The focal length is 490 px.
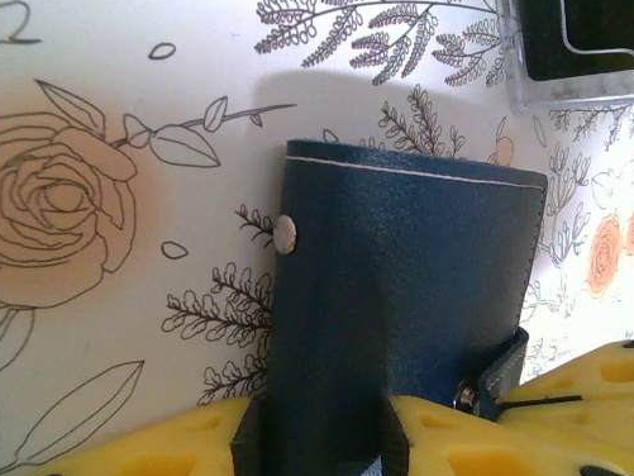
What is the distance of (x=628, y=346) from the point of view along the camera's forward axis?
0.11 metres

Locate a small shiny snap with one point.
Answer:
(285,232)

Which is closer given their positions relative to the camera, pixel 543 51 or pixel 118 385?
pixel 118 385

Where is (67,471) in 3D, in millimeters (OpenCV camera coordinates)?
(-33, 31, 64)

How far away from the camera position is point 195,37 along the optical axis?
75 mm

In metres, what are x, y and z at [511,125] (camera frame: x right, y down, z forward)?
(0.056, -0.032, 0.143)

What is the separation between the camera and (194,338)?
8.4 cm

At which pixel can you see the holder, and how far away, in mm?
(409, 275), 90 mm

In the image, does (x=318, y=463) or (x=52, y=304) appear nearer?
(x=52, y=304)

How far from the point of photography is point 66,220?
6.7cm

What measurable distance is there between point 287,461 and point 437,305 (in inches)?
1.60

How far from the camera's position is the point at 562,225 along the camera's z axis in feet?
0.59

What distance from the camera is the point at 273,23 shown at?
0.08m

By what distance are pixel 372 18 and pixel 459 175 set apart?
3.6 centimetres

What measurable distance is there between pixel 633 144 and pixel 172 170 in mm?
215

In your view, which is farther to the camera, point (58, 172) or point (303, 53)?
point (303, 53)

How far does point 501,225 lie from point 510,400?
37 mm

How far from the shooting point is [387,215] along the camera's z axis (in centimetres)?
8.4

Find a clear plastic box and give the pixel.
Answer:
(573,91)

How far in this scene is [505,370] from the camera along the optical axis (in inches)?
4.48
